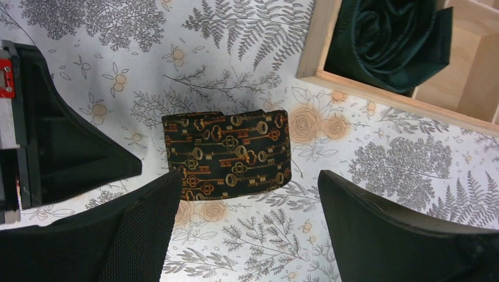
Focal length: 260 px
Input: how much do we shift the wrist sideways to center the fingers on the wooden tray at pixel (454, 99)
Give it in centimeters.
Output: Right: 26.0 centimeters.
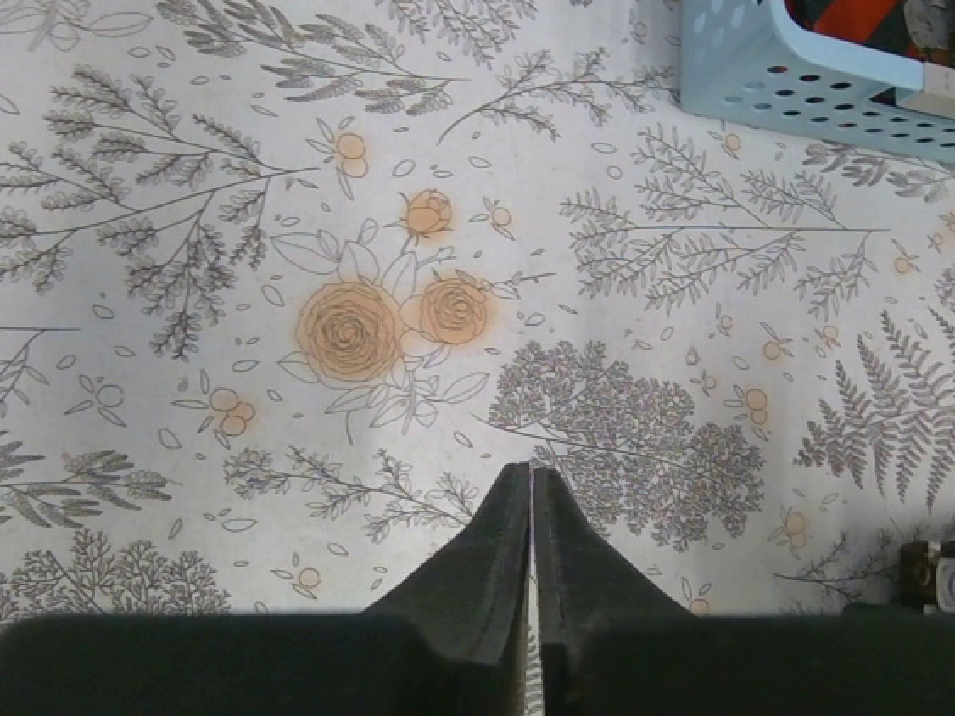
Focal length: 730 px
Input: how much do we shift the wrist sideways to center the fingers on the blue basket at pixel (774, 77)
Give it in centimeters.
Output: Right: 8.9 centimeters.
